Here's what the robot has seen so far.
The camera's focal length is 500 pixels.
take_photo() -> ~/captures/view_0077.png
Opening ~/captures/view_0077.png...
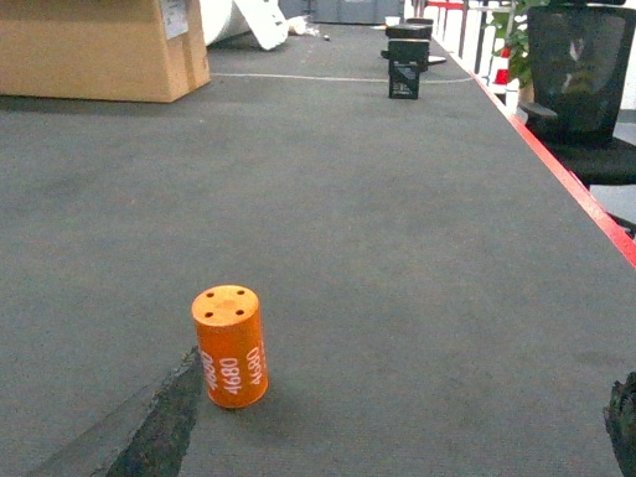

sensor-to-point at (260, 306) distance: 18.6 inches.
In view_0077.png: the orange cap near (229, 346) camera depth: 13.1 inches.
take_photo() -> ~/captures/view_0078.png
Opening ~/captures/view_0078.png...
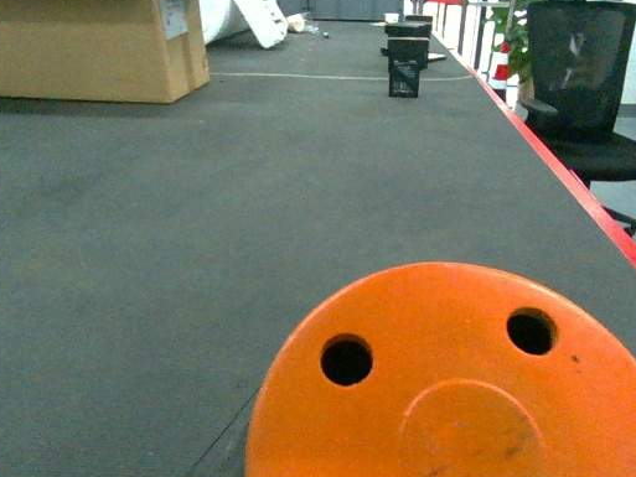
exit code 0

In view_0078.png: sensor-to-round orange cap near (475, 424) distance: 2.7 inches.
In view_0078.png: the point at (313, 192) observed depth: 29.0 inches.
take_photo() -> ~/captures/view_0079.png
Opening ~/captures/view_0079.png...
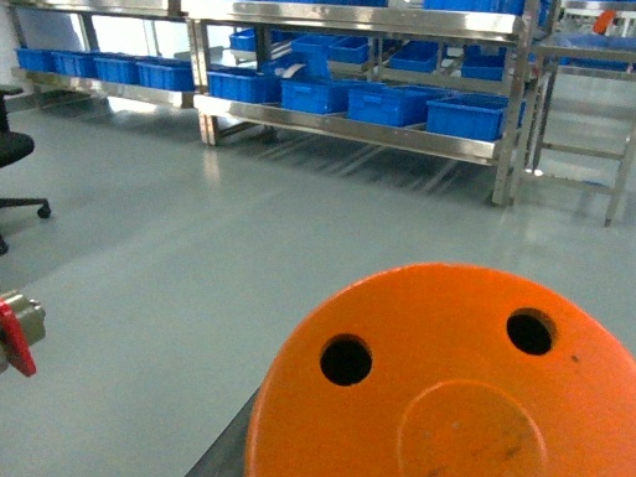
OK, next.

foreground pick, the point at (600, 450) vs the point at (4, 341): The point at (600, 450).
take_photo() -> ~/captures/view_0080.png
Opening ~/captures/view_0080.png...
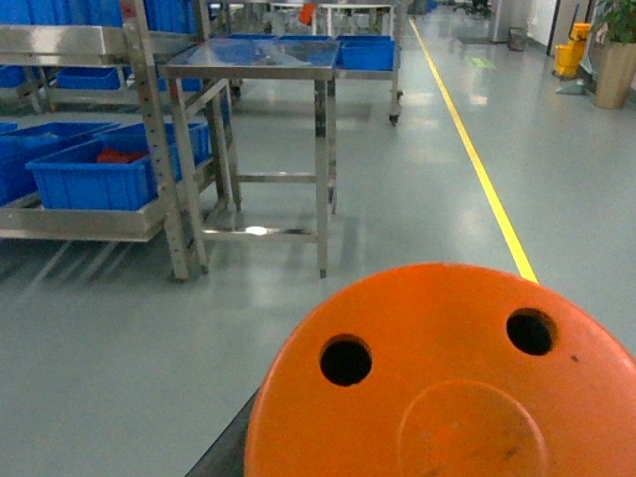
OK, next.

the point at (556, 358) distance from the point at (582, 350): 0.2 inches.
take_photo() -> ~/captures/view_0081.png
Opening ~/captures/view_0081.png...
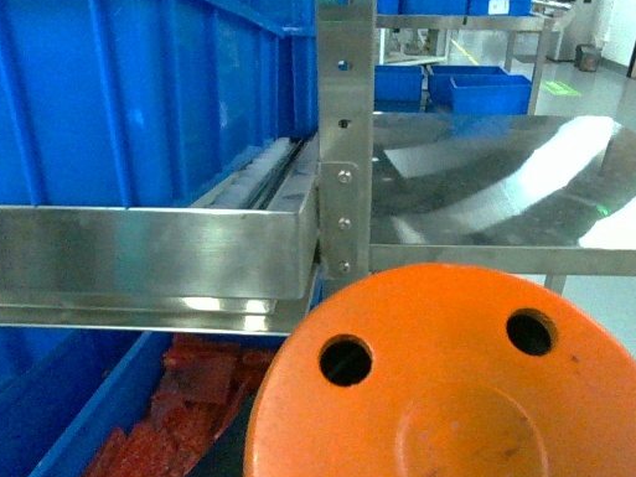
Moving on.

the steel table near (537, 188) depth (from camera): 29.1 inches.
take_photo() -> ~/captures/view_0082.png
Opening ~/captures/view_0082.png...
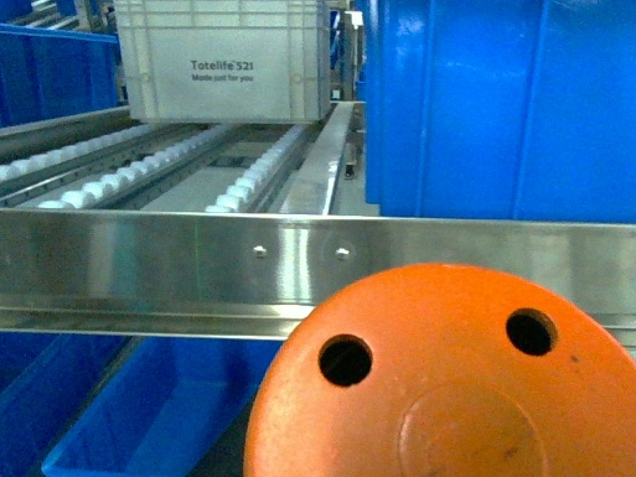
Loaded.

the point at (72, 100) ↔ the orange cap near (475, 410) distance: 46.0 inches.
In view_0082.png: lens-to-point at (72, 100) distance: 42.0 inches.
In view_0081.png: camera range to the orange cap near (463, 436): 2.7 inches.
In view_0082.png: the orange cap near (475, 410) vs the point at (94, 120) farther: The point at (94, 120).
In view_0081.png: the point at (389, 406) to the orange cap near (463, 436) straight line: 0.4 inches.
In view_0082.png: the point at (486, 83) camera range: 12.0 inches.
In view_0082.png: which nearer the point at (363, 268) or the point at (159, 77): The point at (363, 268).
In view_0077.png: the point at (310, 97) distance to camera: 48.7 inches.
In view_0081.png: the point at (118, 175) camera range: 13.8 inches.
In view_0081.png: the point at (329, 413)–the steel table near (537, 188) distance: 29.6 inches.
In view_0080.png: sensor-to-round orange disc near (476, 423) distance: 2.8 inches.
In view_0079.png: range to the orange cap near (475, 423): 2.8 inches.
